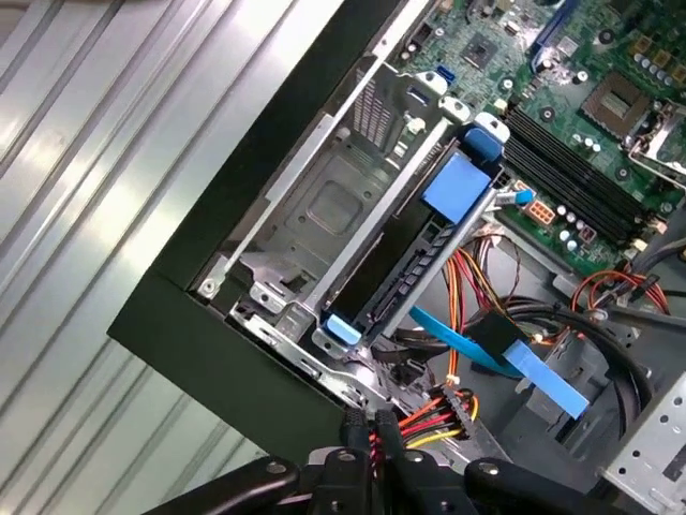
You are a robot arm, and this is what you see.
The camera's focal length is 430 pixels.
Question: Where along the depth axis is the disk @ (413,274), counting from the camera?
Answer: Roughly 20.7 cm.

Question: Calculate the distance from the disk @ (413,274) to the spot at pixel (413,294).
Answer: Roughly 1.0 cm.

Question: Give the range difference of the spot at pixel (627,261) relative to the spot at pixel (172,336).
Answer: Roughly 14.7 cm.

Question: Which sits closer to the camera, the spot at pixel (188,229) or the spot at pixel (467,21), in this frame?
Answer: The spot at pixel (188,229).

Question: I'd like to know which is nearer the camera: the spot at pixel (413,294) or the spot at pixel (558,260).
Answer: The spot at pixel (413,294).

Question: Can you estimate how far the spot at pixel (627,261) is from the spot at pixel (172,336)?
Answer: Roughly 33.1 cm.

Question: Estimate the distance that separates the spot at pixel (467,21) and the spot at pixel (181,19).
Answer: Roughly 23.0 cm.

